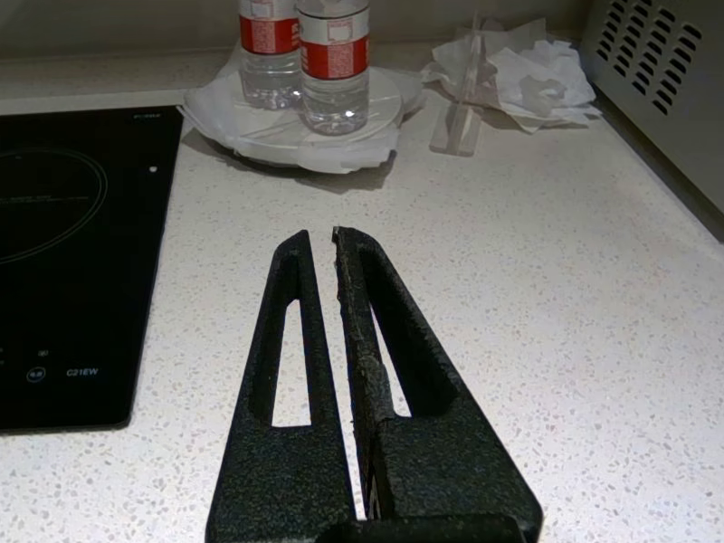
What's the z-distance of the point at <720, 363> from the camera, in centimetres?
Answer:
41.1
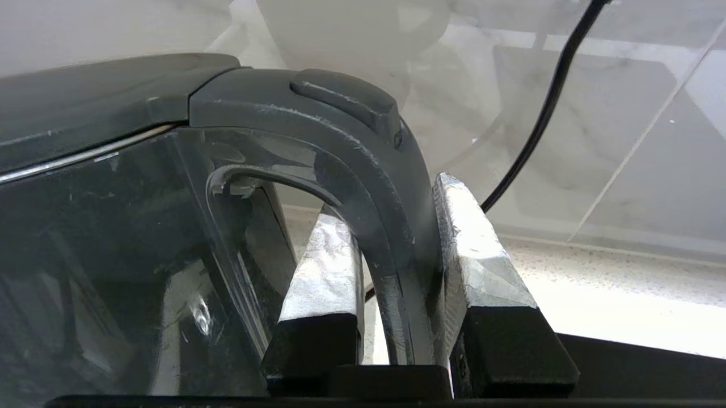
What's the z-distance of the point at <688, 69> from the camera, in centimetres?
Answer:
20.5
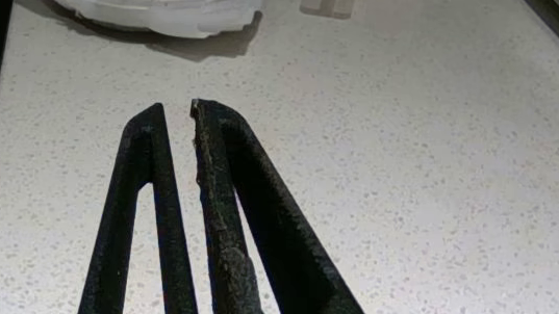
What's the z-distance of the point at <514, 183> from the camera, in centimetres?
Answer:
46.2
